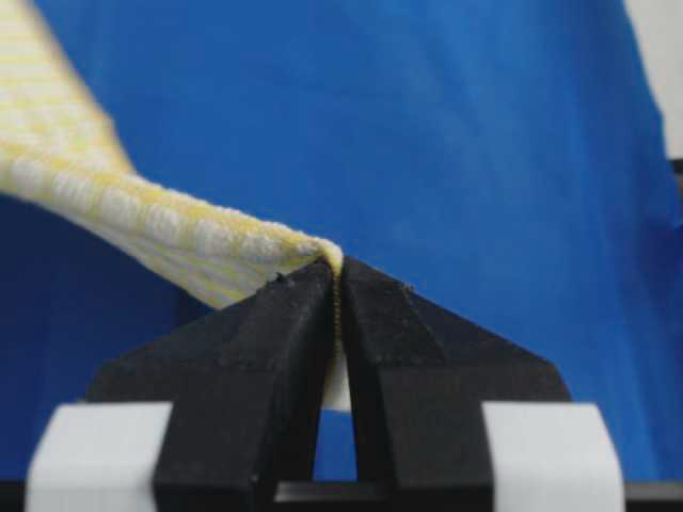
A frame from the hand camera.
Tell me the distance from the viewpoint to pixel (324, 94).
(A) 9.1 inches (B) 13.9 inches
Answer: (B)
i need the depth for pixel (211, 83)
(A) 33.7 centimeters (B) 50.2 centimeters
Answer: (A)
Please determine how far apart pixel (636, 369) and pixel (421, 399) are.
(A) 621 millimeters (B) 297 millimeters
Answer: (B)
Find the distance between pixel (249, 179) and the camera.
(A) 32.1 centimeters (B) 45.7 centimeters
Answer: (A)
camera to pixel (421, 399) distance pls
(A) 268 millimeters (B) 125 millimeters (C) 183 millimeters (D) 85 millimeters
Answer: (D)
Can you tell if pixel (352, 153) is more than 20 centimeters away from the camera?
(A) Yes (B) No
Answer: (A)
